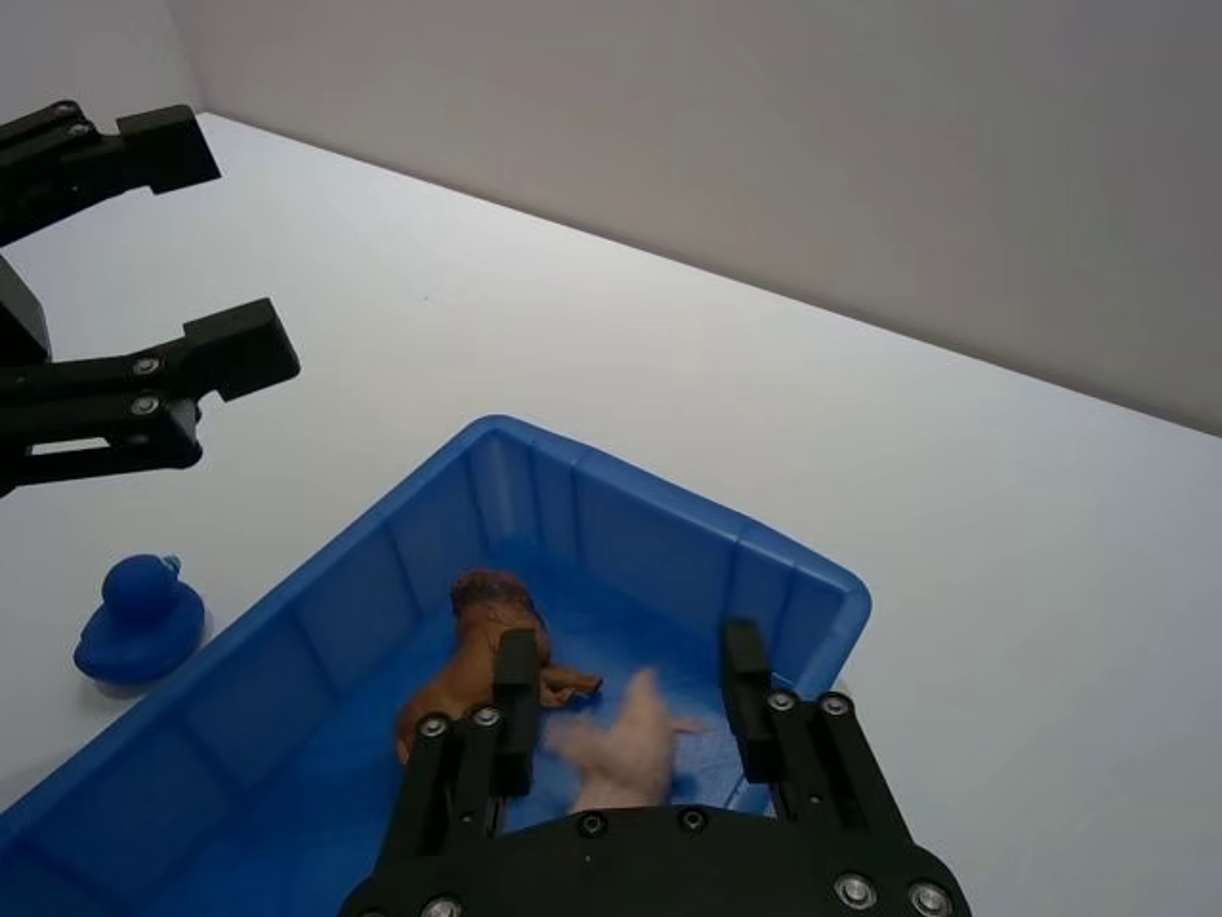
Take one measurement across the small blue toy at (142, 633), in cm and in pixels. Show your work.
Physical size ~ 5.6 cm
Edge pixels: (119, 689), (175, 559)
Size in the image = sqrt((175 - 119)**2 + (689 - 559)**2) = 142 px
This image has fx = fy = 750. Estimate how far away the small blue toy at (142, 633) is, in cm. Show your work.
Distance from the camera = focal length * physical size / size in the image = 750 * 5.6 / 142 = 29.6 cm
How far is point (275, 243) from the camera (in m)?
0.57
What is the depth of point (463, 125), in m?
0.61
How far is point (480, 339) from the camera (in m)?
0.49
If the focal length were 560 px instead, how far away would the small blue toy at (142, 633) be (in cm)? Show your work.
Distance from the camera = focal length * physical size / size in the image = 560 * 5.6 / 142 = 22.1 cm
